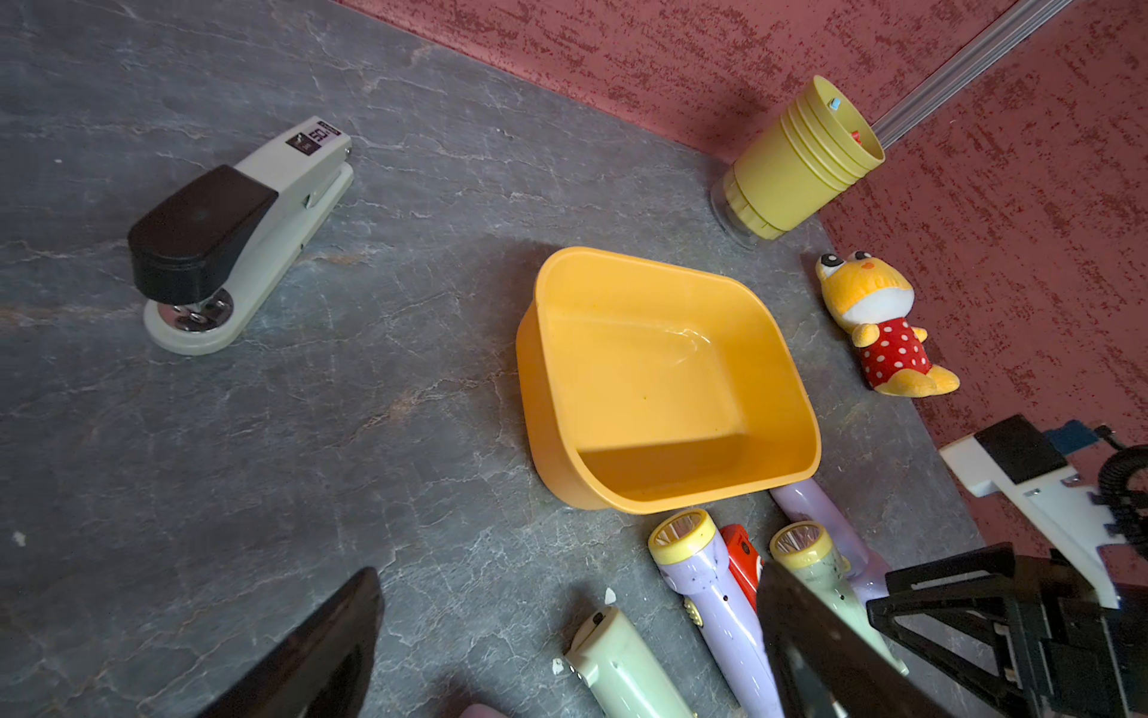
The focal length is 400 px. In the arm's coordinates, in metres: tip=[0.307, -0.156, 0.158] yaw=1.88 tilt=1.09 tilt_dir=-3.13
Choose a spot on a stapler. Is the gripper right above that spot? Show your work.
Stapler: pixel (217, 245)
Going straight down, the gripper lands at: (430, 601)
Offset right in the picture ≈ -0.123 m
Offset up in the picture ≈ 0.121 m
Picture right, in the arm's axes = (cos(yaw), sin(yaw)) = (cos(1.88), sin(1.88)) = (-0.304, 0.953)
Picture up, in the arm's axes = (-sin(yaw), cos(yaw)) = (-0.953, -0.304)
Move = offset right × picture right + offset up × picture up = -0.123 × (-0.304, 0.953) + 0.121 × (-0.953, -0.304) = (-0.078, -0.154) m
Goal = tip + move = (0.307, -0.156) + (-0.078, -0.154) = (0.229, -0.310) m
Distance to move = √((-0.078)² + (-0.154)²) = 0.173 m
Lined up (within 0.02 m)? 0.173 ≥ 0.02, so no
